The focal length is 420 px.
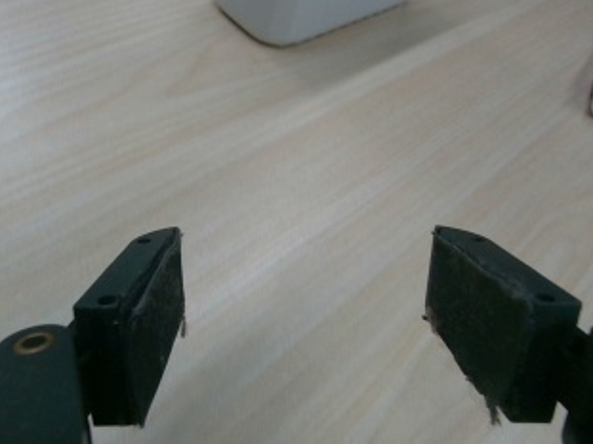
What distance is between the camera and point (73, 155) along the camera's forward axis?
0.567 feet

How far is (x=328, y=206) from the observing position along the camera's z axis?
0.189 metres

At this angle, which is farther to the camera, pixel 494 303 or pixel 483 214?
pixel 483 214

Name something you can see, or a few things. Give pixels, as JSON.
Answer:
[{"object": "grey holder", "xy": [300, 12]}]

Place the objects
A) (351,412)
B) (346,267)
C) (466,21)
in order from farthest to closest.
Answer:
(466,21)
(346,267)
(351,412)

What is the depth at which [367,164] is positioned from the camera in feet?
0.688

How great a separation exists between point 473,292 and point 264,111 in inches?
6.26

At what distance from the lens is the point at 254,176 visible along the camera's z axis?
0.189 metres

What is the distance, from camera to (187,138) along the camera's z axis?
0.634ft

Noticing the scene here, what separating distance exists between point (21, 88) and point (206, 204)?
0.108 metres

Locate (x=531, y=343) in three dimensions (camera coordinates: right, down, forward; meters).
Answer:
(0.038, 0.020, 0.068)

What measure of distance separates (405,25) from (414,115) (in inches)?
3.87

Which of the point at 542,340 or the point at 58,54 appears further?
the point at 58,54

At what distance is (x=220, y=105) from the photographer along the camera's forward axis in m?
0.210

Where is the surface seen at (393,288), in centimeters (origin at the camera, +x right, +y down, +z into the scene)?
(4.0, 2.7, 17.3)

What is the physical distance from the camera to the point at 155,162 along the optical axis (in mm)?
181

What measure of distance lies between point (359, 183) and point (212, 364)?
10.9cm

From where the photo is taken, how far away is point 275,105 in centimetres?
22.0
